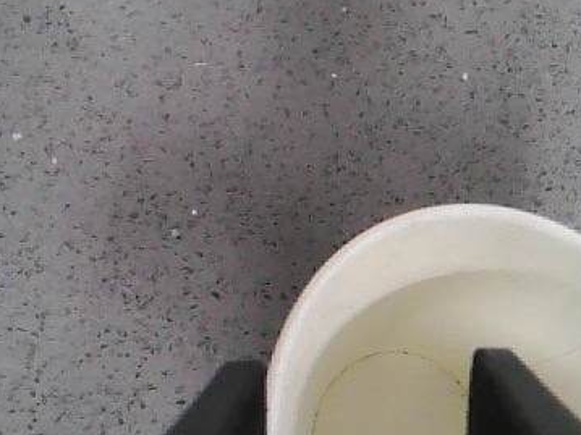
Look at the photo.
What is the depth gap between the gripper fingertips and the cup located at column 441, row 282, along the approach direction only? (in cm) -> 8.6 cm
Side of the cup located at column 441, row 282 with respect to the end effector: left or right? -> right
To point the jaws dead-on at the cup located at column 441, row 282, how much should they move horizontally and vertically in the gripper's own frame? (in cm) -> right by 2.1 cm / down by 2.3 cm
